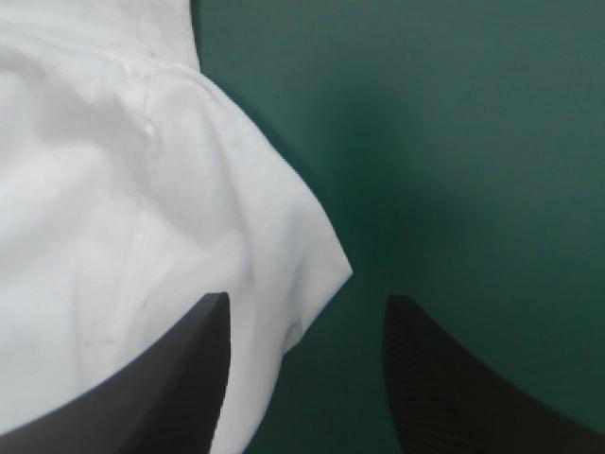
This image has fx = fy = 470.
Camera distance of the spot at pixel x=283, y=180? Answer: The spot at pixel x=283, y=180 sits about 17.2 centimeters away.
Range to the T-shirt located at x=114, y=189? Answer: Close to 18.8 centimeters.
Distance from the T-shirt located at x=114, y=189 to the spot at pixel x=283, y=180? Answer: Close to 7.0 centimeters.
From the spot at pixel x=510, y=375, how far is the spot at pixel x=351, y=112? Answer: Roughly 11.8 centimeters.
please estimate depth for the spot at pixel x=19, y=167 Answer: Maybe 19.1 centimeters.
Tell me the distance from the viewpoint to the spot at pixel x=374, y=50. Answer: 16.9 centimeters from the camera.
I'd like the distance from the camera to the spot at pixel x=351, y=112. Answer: Looks like 17.3 centimeters.
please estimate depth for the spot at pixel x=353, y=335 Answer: That's 18.7 centimeters.
